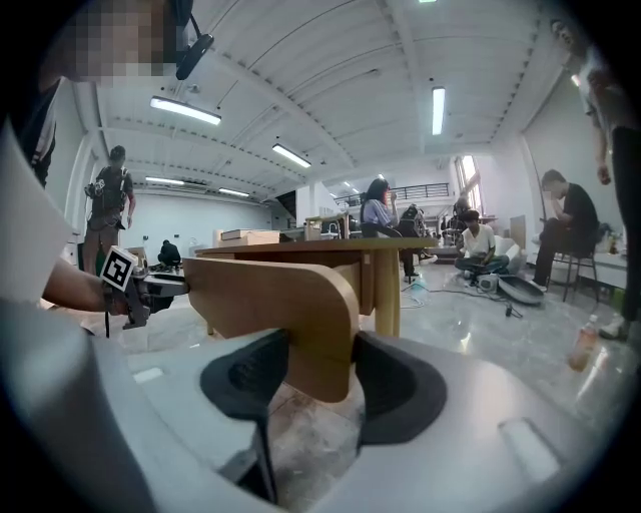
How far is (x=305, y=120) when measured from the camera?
2267 mm

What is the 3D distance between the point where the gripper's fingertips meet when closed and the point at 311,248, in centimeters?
13.9

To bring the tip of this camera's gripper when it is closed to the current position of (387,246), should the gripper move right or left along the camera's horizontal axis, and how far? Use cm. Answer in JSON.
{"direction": "right", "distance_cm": 9.7}

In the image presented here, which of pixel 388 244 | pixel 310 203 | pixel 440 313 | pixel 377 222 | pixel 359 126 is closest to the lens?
pixel 388 244

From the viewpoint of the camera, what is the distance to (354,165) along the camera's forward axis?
4.074m

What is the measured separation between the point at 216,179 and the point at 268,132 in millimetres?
2775

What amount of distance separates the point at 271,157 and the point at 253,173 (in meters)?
1.113

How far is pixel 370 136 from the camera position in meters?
2.885

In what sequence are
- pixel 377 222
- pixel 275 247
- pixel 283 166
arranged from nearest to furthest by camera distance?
pixel 275 247 → pixel 377 222 → pixel 283 166

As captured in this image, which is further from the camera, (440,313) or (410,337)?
(440,313)

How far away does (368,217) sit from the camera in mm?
1480

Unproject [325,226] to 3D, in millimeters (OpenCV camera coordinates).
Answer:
(102, -964, 5028)

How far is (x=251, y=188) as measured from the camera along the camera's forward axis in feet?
16.894

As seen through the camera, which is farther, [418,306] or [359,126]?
[359,126]

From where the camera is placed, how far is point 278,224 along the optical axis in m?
6.068

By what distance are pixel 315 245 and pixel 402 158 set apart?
4.572 meters

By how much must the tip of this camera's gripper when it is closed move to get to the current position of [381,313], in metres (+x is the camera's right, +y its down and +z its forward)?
(0.113, 0.050, 0.145)

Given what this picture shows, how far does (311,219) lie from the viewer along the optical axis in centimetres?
122.1

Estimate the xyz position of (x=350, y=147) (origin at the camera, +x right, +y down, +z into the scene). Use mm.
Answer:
(719, -2765, 3365)

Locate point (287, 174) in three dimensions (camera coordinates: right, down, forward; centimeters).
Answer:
(-111.7, -265.2, 455.7)

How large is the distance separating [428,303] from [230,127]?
13.671 feet

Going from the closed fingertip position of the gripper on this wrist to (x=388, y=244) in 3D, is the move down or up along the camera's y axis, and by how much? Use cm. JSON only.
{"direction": "up", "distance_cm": 6.8}

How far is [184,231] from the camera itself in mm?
4130

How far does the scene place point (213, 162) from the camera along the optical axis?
333.3cm

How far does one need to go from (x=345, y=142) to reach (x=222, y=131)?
277.8cm

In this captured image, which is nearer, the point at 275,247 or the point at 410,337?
the point at 275,247

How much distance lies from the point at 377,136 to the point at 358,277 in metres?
4.026
